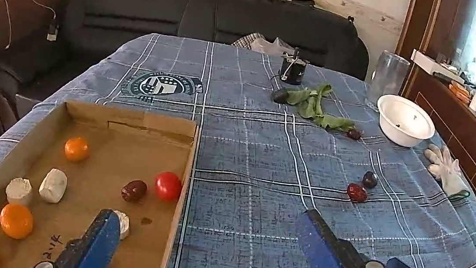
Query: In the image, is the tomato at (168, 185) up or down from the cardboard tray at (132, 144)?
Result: down
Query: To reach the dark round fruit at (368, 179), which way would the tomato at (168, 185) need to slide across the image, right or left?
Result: right
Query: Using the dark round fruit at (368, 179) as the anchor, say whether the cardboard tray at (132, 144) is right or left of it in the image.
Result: left
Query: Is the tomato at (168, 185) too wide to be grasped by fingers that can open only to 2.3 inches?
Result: nope
